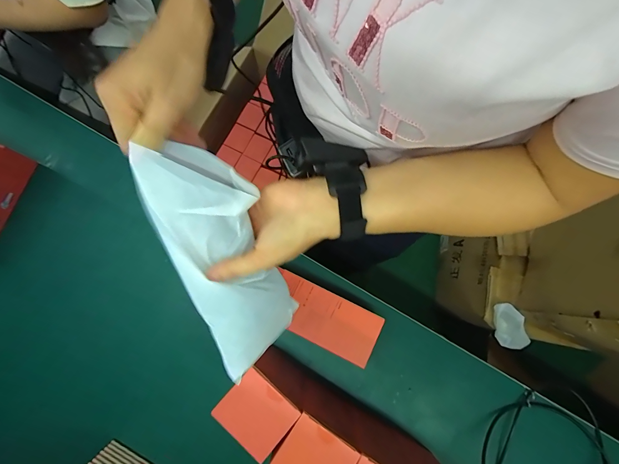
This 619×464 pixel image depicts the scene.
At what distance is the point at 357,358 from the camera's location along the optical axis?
1.619ft

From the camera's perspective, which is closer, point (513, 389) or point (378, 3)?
point (378, 3)

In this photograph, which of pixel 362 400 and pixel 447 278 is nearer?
pixel 362 400

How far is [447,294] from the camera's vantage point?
3.873 ft

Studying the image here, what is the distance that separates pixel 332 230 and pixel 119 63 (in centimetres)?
21.8

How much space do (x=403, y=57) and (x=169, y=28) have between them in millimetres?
194

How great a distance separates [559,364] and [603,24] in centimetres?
153.2

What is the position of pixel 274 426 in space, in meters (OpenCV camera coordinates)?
(-0.042, 0.233, 0.375)

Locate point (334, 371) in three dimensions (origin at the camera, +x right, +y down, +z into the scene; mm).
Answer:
(44, 246, 552)

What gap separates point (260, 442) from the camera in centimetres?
36.8

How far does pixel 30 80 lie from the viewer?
0.816m

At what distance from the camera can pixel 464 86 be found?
6.64 inches

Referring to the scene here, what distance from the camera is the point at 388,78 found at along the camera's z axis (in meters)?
0.188

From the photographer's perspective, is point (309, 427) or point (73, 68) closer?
point (309, 427)

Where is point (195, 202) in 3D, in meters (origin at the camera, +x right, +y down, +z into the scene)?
(-0.098, -0.026, 0.269)

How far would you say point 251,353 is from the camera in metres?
0.320

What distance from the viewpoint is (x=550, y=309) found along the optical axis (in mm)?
814

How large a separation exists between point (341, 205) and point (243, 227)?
0.095m

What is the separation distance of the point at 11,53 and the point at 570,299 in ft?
5.022

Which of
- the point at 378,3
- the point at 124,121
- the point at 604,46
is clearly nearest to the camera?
the point at 604,46

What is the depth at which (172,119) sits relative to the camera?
0.259 meters

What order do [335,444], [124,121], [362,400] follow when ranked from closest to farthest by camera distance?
[124,121], [335,444], [362,400]

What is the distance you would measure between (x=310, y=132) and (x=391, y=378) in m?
0.446
